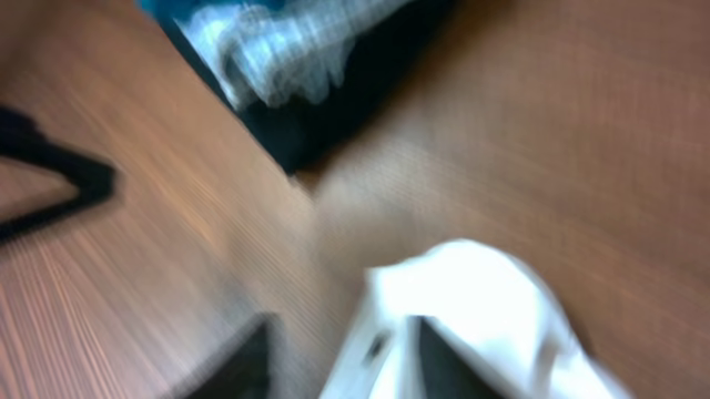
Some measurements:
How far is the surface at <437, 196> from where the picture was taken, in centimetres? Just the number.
20.8
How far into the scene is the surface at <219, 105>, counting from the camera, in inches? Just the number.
11.9
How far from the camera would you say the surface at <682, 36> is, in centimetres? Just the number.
18.0
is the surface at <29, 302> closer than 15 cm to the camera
No.
